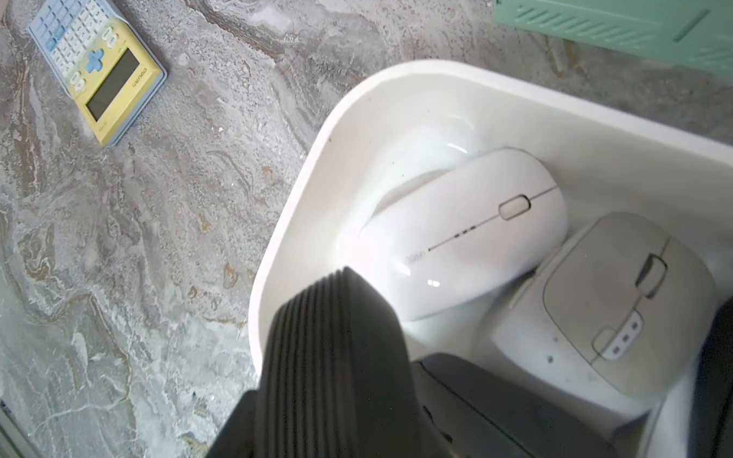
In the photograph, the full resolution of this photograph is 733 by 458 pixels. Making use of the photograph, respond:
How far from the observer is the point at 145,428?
0.267 m

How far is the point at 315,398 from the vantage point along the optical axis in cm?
6.7

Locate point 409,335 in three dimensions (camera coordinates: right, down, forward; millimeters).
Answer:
(23, 57, 221)

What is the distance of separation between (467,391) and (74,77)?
37.7 centimetres

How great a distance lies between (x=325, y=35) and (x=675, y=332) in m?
0.240

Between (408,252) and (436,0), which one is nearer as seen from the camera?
(408,252)

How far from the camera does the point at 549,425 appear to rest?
0.165 metres

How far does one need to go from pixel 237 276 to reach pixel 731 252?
0.270m

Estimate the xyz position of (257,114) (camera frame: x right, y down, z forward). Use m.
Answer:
(-0.082, -0.080, 0.257)

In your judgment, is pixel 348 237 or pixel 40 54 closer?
pixel 348 237

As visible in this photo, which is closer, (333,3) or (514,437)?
(514,437)

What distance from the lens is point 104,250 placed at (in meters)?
0.289

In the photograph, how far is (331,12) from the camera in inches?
9.71

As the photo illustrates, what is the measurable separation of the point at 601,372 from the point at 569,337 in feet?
0.053

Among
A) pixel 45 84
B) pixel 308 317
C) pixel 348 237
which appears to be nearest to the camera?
pixel 308 317

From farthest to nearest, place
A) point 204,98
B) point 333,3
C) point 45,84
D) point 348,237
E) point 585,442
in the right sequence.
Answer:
point 45,84
point 204,98
point 333,3
point 348,237
point 585,442

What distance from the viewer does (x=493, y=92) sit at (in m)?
0.161

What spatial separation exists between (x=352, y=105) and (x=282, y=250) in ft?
0.240

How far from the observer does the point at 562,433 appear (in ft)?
0.537

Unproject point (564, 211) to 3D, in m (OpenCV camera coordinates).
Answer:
(0.095, -0.009, 0.188)

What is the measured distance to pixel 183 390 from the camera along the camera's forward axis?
0.854 feet

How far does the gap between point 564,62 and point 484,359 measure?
0.157 m

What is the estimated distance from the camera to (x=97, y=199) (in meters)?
0.294
